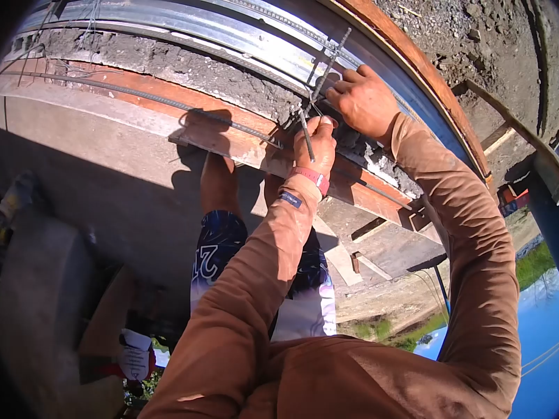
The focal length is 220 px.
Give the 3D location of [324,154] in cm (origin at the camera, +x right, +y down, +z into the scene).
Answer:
(7.0, -8.6, 32.4)

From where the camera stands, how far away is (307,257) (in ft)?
1.775

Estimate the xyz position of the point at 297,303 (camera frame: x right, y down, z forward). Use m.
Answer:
(0.040, 0.221, 0.474)

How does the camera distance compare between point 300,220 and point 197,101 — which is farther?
point 197,101

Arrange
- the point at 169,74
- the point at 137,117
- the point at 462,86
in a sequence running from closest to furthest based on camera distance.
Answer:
the point at 169,74
the point at 137,117
the point at 462,86

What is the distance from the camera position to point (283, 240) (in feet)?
1.001

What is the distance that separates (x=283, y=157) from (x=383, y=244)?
159.6 centimetres

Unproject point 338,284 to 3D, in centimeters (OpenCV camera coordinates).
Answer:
(68.1, 88.6, 236.6)

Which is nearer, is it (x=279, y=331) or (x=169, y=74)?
(x=169, y=74)

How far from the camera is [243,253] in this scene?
0.300 metres

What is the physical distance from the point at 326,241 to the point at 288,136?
1.277 m

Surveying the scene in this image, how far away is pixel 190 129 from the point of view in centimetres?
39.7

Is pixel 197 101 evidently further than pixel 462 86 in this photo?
No

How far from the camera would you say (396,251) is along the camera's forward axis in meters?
1.830

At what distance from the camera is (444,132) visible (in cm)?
41.6

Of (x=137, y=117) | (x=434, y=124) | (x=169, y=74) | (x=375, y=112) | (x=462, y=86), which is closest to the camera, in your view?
(x=375, y=112)

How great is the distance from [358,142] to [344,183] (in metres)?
0.135

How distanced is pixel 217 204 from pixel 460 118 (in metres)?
0.612

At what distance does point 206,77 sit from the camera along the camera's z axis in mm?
329

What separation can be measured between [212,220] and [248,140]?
19.5cm

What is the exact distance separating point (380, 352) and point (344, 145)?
1.307ft

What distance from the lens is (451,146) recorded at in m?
0.440

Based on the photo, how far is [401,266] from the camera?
2.106 m
